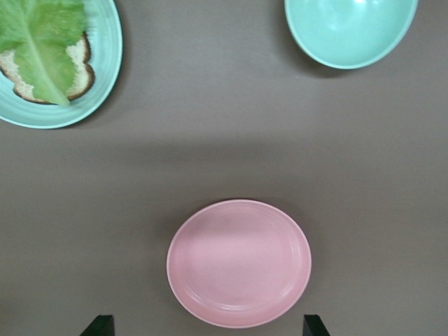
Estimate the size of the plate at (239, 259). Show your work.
Actual span ≈ 19.7 cm
Edge pixels: (167, 263), (310, 263)
Span in pixels = 310 − 167 = 143 px
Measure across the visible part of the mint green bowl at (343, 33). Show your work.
Actual span ≈ 11.6 cm
Edge pixels: (292, 34), (404, 34)
Span in pixels = 404 − 292 = 112 px
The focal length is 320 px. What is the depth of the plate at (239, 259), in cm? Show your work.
Depth = focal length × actual span / span in pixels = 320 × 19.7 / 143 = 44.1 cm
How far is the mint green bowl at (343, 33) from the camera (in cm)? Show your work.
Depth = focal length × actual span / span in pixels = 320 × 11.6 / 112 = 33.1 cm
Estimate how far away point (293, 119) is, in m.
0.40
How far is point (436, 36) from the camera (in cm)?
37.9
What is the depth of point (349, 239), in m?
0.46
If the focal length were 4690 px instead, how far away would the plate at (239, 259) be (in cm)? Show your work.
Depth = focal length × actual span / span in pixels = 4690 × 19.7 / 143 = 646.1 cm
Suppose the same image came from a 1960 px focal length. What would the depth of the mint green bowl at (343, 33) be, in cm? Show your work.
Depth = focal length × actual span / span in pixels = 1960 × 11.6 / 112 = 203.0 cm
